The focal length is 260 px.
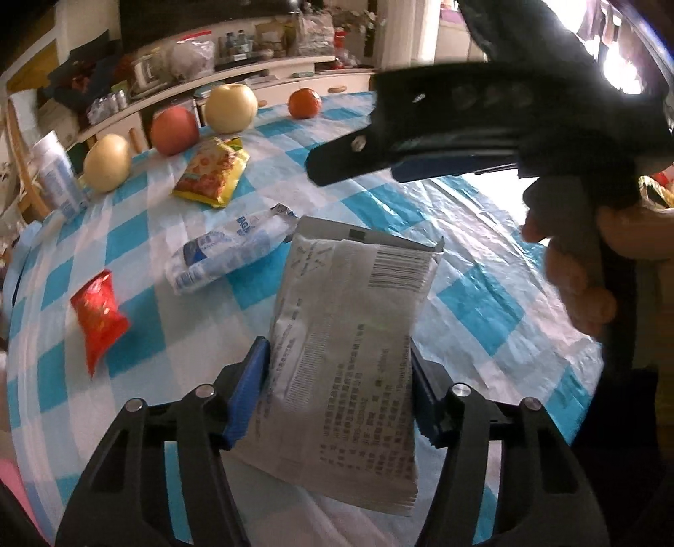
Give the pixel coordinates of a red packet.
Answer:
(99, 316)

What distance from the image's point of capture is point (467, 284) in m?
0.168

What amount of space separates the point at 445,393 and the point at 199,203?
0.244 metres

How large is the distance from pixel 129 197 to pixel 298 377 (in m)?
0.304

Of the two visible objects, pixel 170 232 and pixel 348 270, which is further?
pixel 170 232

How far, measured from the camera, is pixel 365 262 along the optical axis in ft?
0.382

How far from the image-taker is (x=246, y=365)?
0.089 m

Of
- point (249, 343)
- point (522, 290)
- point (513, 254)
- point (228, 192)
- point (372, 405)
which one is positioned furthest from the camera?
point (228, 192)

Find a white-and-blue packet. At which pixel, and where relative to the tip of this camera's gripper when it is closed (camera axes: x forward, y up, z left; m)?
(227, 252), offset (0.017, 0.048, 0.064)

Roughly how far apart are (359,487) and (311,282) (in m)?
0.095

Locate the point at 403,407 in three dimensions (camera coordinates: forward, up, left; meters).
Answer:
(0.086, -0.050, -0.026)

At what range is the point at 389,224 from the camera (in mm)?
201

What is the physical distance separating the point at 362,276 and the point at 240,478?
0.392 feet

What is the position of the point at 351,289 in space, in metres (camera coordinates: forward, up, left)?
(0.113, -0.007, -0.008)

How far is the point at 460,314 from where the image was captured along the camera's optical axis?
153 millimetres

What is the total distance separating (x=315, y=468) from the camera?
8.3 cm

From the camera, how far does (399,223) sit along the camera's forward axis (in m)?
0.203

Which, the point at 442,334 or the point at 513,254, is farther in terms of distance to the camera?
the point at 513,254

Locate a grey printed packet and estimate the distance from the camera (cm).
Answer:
[354,336], 10.4 cm

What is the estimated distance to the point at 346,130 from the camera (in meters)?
0.318

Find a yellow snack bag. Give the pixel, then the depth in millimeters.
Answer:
[212,173], 219 millimeters
